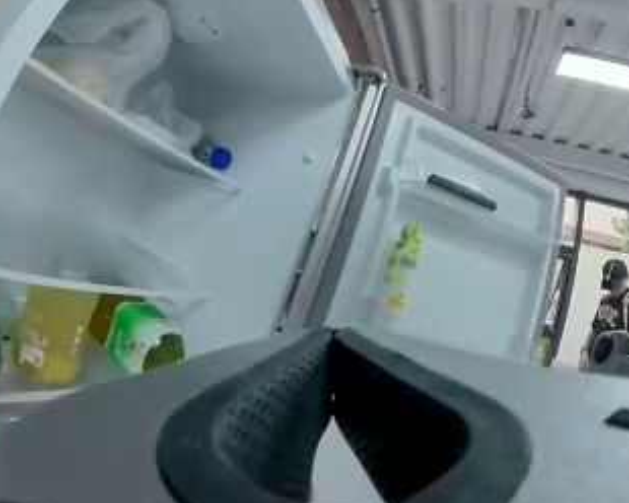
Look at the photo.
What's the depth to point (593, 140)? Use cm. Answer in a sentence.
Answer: Along the camera's viewing axis, point (593, 140) is 214.2 centimetres out.
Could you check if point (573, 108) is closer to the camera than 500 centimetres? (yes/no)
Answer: yes
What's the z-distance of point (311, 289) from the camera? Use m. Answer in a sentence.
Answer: Measured from the camera, point (311, 289) is 0.487 metres away.
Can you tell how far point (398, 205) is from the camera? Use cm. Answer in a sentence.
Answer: Looking through the camera, point (398, 205) is about 47.1 centimetres away.
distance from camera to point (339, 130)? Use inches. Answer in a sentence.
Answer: Seen from the camera, point (339, 130) lies at a depth of 19.8 inches.
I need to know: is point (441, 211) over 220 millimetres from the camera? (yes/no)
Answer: yes
